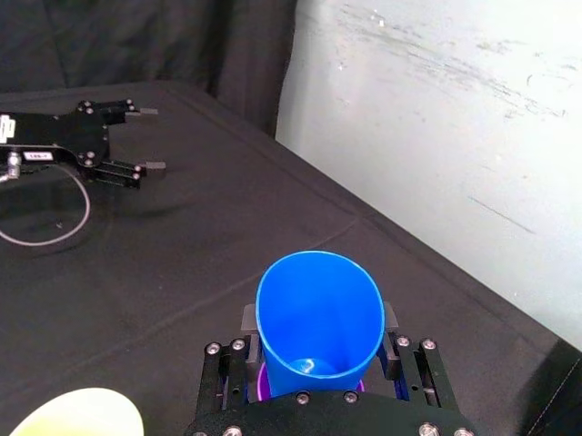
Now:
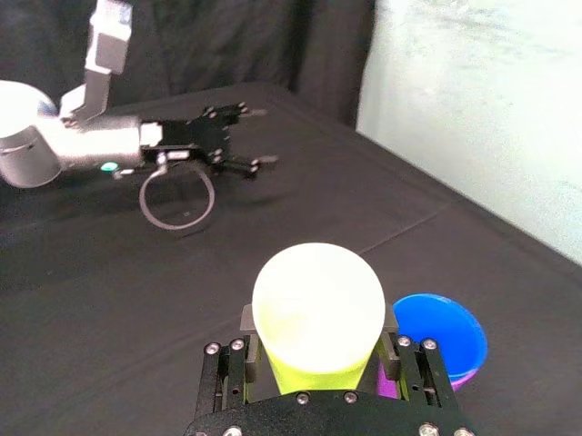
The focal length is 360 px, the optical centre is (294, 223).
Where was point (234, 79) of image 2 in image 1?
[144, 76]
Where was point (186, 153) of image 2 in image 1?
[49, 154]
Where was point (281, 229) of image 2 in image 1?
[173, 245]
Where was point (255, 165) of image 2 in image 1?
[138, 172]
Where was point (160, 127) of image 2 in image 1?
[13, 121]
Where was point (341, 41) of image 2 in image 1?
[262, 45]
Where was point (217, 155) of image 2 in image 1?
[90, 158]
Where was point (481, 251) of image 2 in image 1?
[388, 269]
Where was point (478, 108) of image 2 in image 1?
[395, 123]
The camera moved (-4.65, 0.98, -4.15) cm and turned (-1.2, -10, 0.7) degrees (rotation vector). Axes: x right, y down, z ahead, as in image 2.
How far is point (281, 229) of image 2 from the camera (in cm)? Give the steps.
In image 1: (173, 245)
Lens distortion: small
Without the rotation = (173, 245) rotated by (1.2, 10, -0.7) degrees = (240, 238)
Shift in x = 240 - 281 = -41 px
Pixels from centre = 240 - 294 = -54 px
Depth = (focal length * move right - pixels from centre * move ahead) / shift = (360 * (-4.65) - (-54) * (-4.15)) / (-41) = (-1674 - 224.1) / (-41) = -1898.1 / (-41) = 46.3 cm
